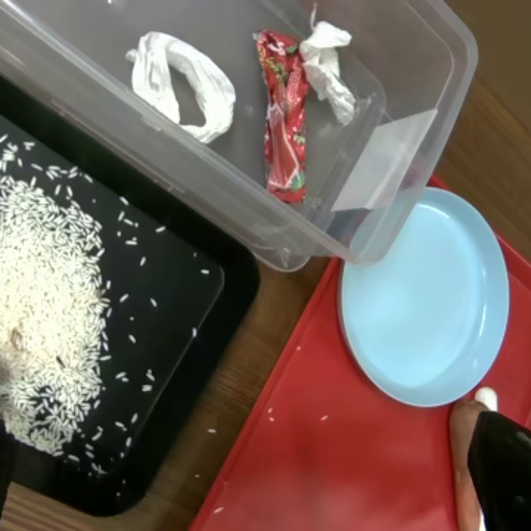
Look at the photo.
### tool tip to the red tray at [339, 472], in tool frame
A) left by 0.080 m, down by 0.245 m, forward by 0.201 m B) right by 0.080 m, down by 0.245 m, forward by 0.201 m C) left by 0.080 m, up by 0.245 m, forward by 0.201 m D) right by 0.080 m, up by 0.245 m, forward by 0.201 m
B

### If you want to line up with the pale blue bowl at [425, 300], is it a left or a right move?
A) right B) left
A

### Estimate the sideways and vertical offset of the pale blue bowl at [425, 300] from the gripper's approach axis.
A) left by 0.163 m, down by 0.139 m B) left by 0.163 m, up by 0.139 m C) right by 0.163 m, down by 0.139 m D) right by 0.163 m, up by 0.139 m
C

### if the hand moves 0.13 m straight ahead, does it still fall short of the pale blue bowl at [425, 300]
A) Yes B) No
A

